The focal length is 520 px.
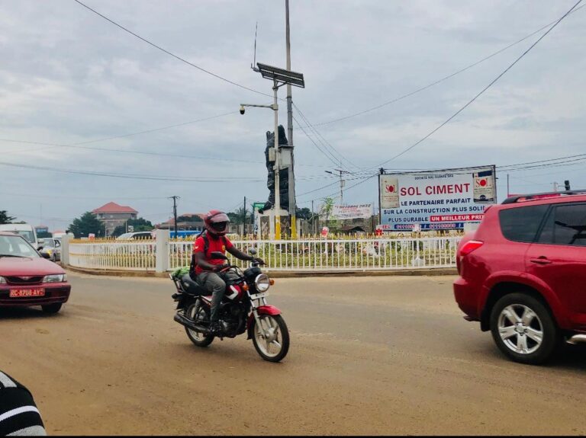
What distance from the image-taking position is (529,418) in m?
3.87

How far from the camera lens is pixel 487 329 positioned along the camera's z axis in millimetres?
5895

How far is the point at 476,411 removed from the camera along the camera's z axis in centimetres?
402

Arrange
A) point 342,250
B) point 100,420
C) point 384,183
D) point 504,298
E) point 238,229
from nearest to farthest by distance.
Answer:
point 100,420 → point 504,298 → point 342,250 → point 384,183 → point 238,229

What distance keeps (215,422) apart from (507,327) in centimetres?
339

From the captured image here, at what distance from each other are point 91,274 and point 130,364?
47.7 ft

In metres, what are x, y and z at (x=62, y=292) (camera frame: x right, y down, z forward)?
(-3.77, 1.20, 8.53)

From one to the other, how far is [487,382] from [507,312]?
1.05 meters

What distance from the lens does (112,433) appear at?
2.70 m

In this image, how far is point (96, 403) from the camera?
4.21 metres

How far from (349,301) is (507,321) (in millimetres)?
5064

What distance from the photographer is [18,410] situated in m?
2.61

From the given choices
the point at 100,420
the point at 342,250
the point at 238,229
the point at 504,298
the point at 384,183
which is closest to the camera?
the point at 100,420

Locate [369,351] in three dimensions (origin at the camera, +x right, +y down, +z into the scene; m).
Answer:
(0.90, 1.56, 6.12)

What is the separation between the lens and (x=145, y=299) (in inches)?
426

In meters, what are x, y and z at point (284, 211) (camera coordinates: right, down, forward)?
(-0.38, -0.36, 24.53)

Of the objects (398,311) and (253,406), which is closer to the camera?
(253,406)

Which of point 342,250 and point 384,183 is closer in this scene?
point 342,250

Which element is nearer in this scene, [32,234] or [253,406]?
[253,406]

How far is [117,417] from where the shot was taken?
3.80m

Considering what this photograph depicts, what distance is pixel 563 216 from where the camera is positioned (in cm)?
552

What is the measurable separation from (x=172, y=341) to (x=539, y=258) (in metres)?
4.48

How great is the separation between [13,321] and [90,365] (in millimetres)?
3437
